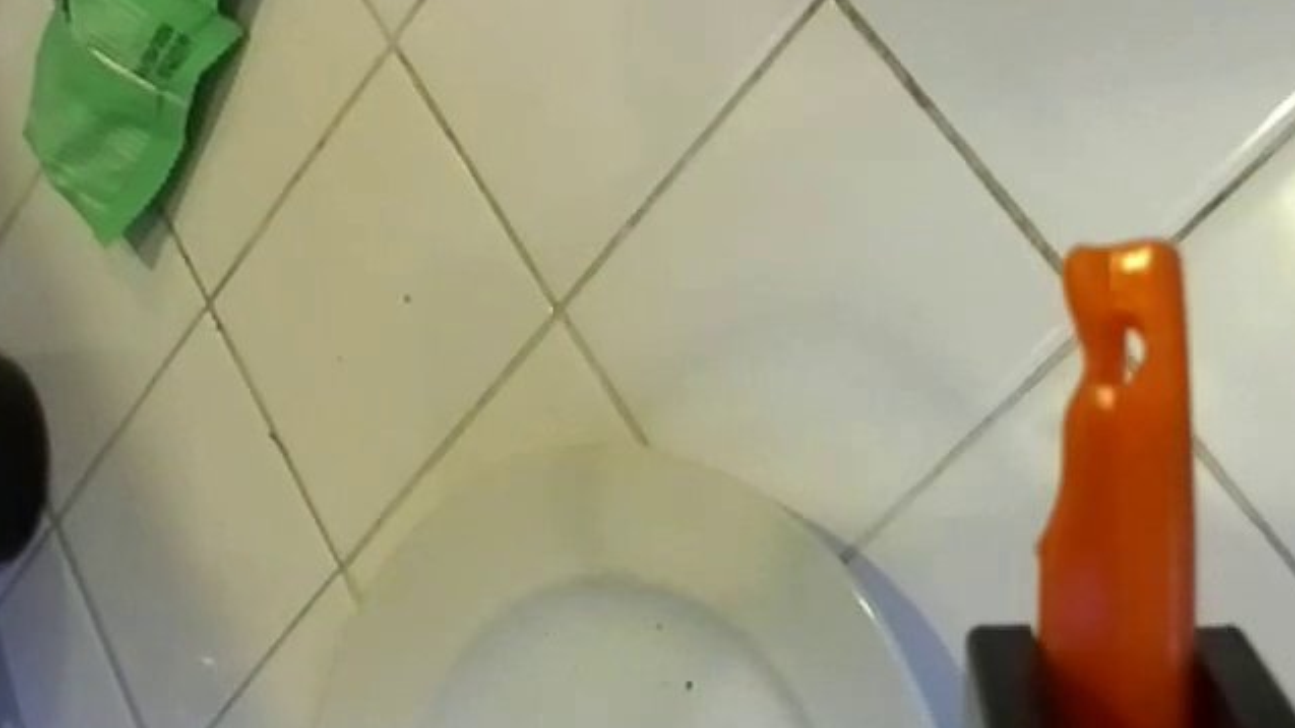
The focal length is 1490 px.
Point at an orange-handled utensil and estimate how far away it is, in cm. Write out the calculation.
Pixel: (1121, 537)
Edges: (1039, 603), (1193, 601)
Size in the image = √((1193 − 1039)² + (603 − 601)²) = 154 px
True size ≈ 1.6 cm
Depth = focal length × true size ÷ size in the image = 1490 × 1.6 ÷ 154 = 15.5 cm
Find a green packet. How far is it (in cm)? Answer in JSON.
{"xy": [135, 39], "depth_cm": 48.4}
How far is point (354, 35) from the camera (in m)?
0.46
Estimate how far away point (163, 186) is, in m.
0.50
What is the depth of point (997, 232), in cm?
33.7
